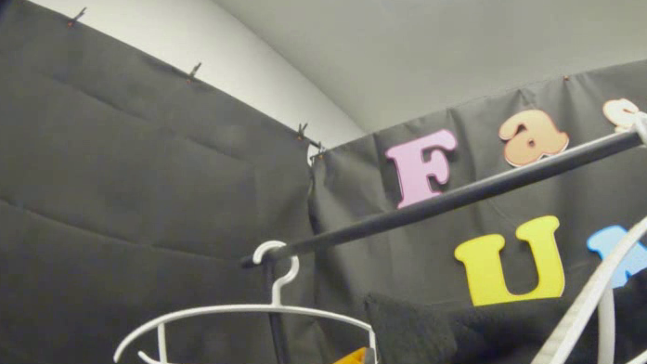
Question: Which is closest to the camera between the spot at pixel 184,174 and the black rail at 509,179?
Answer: the black rail at 509,179

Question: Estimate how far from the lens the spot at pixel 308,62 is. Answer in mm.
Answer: 2321 mm

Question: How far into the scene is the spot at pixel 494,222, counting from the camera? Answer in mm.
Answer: 831 mm

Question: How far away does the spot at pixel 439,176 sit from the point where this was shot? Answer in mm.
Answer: 1036 mm

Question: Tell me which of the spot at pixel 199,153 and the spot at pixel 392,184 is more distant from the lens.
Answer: the spot at pixel 392,184

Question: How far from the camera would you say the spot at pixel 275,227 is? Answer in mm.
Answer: 1063 mm

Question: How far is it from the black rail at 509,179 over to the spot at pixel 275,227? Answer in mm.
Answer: 932 mm

